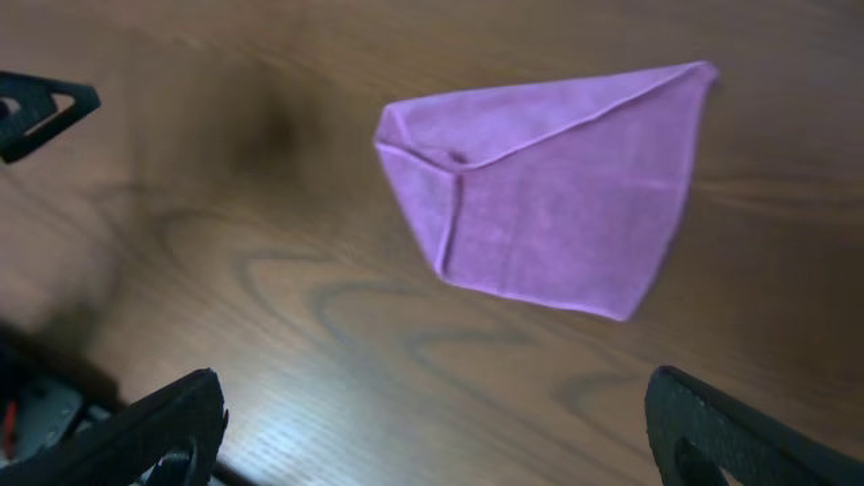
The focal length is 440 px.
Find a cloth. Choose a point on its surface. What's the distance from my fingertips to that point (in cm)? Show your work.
Where the fingertips would meet: at (427, 401), depth ≈ 9.5 cm
Cloth: at (537, 169), depth ≈ 42.3 cm
Forward = object depth - fingertip depth = 42.3 - 9.5 = 32.8 cm
Right of the fingertips ≈ 10.6 cm
Down from the fingertips ≈ -10.4 cm
Total distance = √(forward² + right² + down²) = √(32.8² + 10.6² + (-10.4)²) = 36.0 cm
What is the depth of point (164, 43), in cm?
55.7
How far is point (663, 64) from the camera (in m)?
0.446
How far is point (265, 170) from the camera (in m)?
0.470
